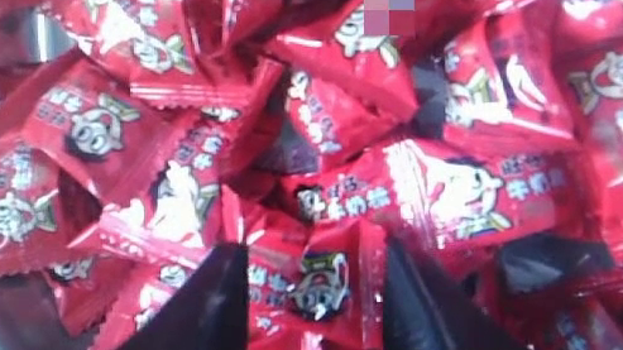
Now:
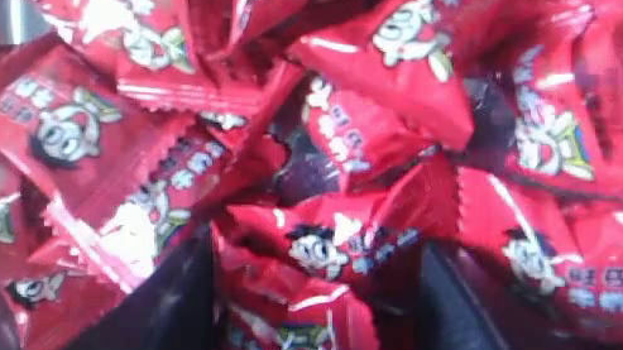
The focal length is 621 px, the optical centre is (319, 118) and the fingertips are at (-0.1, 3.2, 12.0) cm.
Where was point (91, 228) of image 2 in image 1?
[121, 209]
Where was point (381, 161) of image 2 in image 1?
[349, 142]
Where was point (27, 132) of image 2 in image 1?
[62, 132]
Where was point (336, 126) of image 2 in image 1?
[312, 114]
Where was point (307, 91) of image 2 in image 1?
[288, 85]
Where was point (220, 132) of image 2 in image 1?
[218, 123]
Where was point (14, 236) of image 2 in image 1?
[56, 226]
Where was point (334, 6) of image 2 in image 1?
[306, 13]
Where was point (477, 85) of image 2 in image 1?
[423, 73]
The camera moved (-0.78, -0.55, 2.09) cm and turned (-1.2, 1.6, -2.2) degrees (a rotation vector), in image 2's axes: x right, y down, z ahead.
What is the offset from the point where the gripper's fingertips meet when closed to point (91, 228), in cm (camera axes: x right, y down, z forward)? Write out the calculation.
Match in image 1: (121, 209)
Lens distortion: small
Without the rotation = (121, 209) rotated by (1.2, -1.6, 2.2) degrees = (99, 189)
Shift in y = 189 - 228 = -39 px
Pixels from centre = 189 - 118 = 71 px
Depth = (focal length * move down - pixels from centre * move ahead) / shift = (621 * (-0.55) - 71 * 2.09) / (-39) = (-341.55 - 148.39) / (-39) = -489.94 / (-39) = 12.6 cm
Right of the camera = (x - centre x) * depth / focal length = (91 - 319) * 12.6 / 621 = -4.6 cm
Down from the camera = (y - centre y) * depth / focal length = (228 - 118) * 12.6 / 621 = 2.2 cm
From the fingertips = (right, down, depth) - fingertips = (-4.6, 2.2, 12.6) - (-0.1, 3.2, 12.0) = (-4.5, -1.0, 0.6) cm
Would closing now pinch that exact spot? maybe
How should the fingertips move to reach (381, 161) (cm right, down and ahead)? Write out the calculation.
Match in image 1: (349, 142)
Lens distortion: small
Without the rotation = (349, 142) rotated by (1.2, -1.6, 2.2) degrees = (331, 130)
Shift in x = 331 - 381 = -50 px
Pixels from centre = 331 - 319 = 12 px
Depth = (focal length * move right - pixels from centre * move ahead) / shift = (621 * (-0.78) - 12 * 2.09) / (-50) = (-484.38 - 25.08) / (-50) = -509.46 / (-50) = 10.2 cm
Right of the camera = (x - centre x) * depth / focal length = (381 - 319) * 10.2 / 621 = 1.0 cm
Down from the camera = (y - centre y) * depth / focal length = (161 - 118) * 10.2 / 621 = 0.7 cm
From the fingertips = (right, down, depth) - fingertips = (1.0, 0.7, 10.2) - (-0.1, 3.2, 12.0) = (1.1, -2.5, -1.8) cm
Would closing now pinch that exact spot? no
